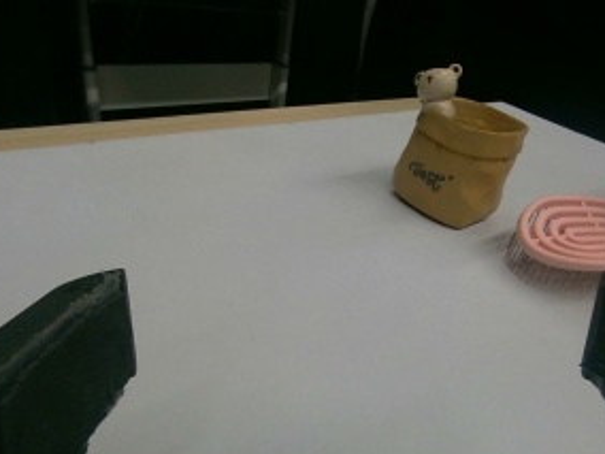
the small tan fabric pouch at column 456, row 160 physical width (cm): 7.4
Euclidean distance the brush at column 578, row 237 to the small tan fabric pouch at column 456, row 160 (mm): 95
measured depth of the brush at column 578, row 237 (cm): 30.5
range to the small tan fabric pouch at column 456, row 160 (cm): 32.4
